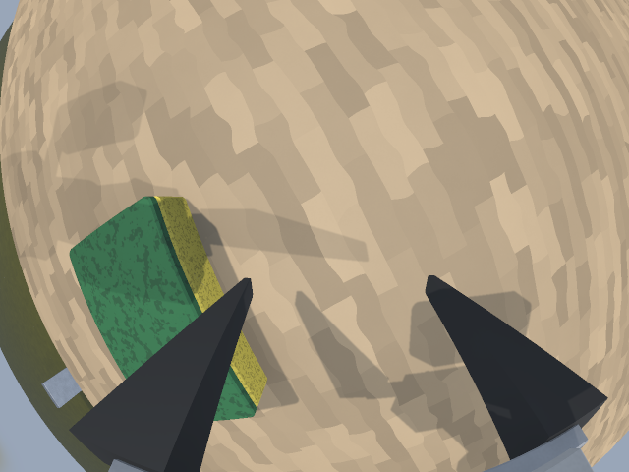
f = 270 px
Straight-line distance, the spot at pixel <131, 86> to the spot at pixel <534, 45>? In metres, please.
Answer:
roughly 0.267 metres
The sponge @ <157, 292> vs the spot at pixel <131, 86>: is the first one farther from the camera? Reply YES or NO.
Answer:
NO.
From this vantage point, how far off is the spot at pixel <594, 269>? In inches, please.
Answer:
I'd estimate 4.6 inches.
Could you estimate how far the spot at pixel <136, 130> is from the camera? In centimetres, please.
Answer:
About 12.6 centimetres from the camera.
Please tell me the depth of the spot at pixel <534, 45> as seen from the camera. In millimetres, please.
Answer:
About 102 millimetres.
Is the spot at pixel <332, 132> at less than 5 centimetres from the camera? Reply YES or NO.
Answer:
NO.
